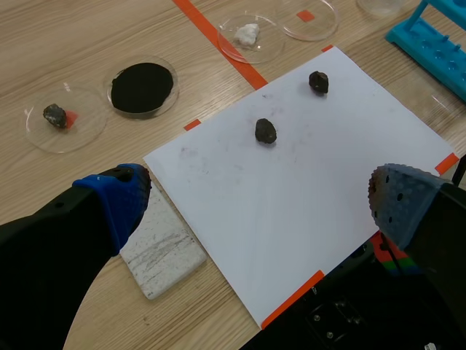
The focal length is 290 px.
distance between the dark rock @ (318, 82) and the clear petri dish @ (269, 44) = 0.095 metres
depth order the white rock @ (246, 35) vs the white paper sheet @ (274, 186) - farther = The white rock
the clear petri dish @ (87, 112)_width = 0.092 metres
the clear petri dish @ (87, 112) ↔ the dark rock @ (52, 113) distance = 0.036 metres
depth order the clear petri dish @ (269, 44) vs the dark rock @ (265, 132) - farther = The clear petri dish
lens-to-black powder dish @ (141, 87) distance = 0.350 metres
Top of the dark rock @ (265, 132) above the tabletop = 0.017 metres
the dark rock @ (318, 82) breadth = 0.022 metres
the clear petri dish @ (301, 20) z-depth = 0.410 metres
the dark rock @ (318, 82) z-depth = 0.347 metres
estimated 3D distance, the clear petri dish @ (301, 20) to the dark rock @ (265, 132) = 0.212 metres
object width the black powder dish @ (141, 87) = 0.087 metres
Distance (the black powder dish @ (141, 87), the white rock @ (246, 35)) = 0.153 metres
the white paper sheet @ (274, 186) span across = 0.210 metres
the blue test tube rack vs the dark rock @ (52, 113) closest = The dark rock
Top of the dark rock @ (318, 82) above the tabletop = 0.018 metres
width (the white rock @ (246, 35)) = 0.025 metres
